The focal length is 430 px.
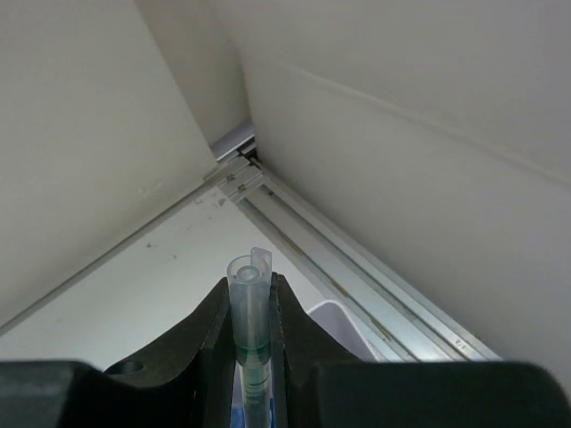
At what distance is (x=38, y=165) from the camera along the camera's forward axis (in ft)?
1.42

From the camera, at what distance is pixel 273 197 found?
1.746 ft

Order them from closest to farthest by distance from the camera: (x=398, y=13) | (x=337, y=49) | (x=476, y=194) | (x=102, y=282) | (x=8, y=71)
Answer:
(x=398, y=13)
(x=476, y=194)
(x=337, y=49)
(x=8, y=71)
(x=102, y=282)

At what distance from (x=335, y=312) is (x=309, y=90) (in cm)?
25.0

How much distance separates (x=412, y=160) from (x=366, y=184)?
0.08 m

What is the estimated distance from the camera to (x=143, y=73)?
0.45 m

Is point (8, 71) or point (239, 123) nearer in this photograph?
point (8, 71)

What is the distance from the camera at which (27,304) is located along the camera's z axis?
50.6cm

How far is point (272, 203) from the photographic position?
20.63 inches

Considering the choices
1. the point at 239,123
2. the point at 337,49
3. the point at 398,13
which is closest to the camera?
the point at 398,13

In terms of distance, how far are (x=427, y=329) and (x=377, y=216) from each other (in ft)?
0.38

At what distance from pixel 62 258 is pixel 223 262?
0.21 meters

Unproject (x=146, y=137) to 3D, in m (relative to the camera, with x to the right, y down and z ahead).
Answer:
(-0.161, -0.088, 0.490)

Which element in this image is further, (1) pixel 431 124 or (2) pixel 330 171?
(2) pixel 330 171

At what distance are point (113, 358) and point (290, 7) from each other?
36.7 centimetres

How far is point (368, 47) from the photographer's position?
31.0 cm

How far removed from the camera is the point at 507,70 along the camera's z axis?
0.23 metres

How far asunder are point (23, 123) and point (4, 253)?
0.506ft

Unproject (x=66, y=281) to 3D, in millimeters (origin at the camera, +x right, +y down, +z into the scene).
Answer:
(-274, 85, 519)

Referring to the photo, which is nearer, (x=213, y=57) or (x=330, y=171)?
(x=330, y=171)

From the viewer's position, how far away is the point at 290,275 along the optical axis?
0.43m

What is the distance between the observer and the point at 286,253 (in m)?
0.46

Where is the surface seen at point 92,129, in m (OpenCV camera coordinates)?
(-0.206, -0.090, 0.449)
